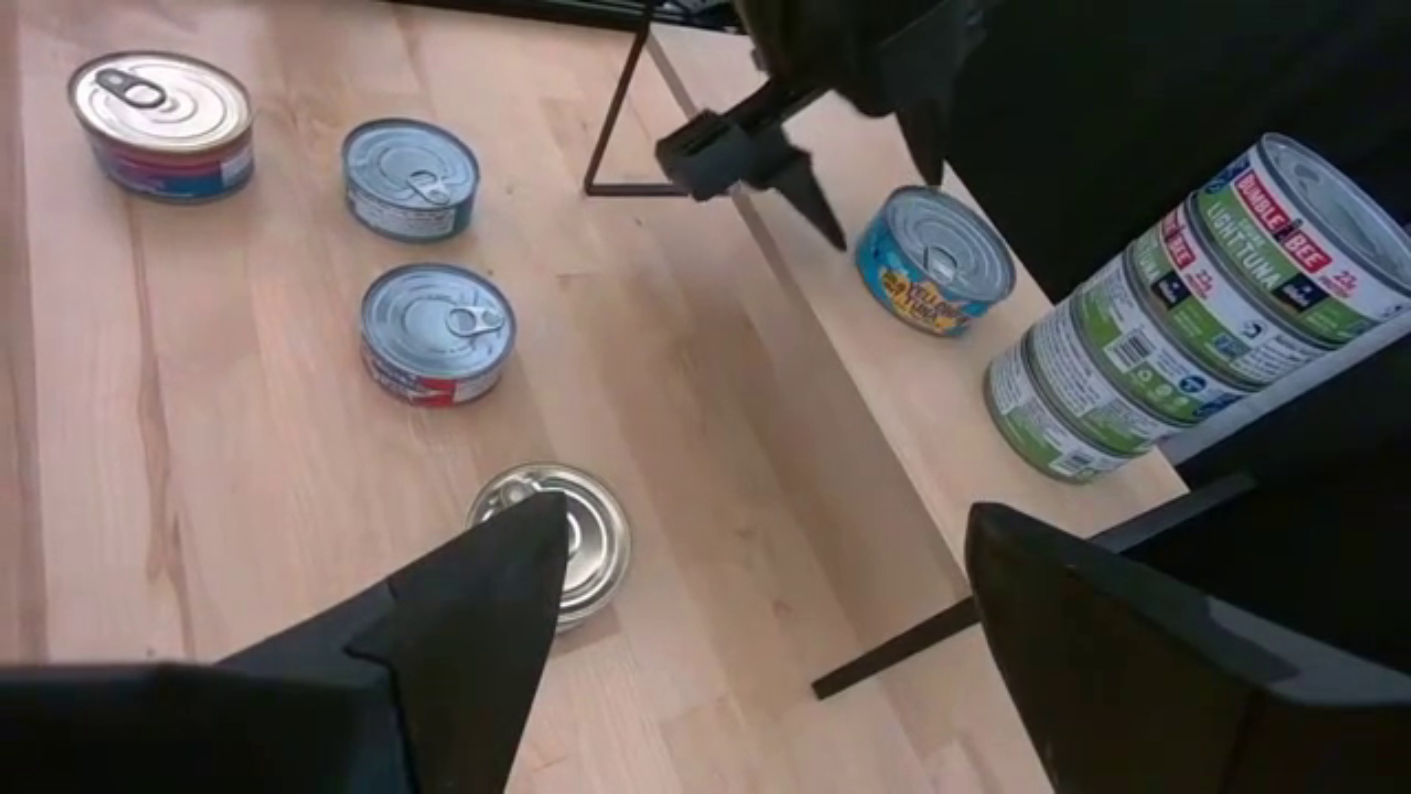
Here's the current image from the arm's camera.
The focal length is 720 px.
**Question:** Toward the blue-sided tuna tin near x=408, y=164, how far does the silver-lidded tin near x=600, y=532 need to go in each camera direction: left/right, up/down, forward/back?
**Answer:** Left by 14.4 cm, up by 22.6 cm, forward by 10.1 cm

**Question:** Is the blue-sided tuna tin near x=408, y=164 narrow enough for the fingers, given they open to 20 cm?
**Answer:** Yes

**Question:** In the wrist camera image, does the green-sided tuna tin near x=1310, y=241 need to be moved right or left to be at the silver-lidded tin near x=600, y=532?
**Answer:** Left

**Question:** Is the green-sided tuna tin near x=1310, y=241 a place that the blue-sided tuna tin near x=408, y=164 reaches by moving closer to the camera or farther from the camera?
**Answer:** Closer

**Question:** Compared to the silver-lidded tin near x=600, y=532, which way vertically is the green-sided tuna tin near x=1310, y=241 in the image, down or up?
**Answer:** Up

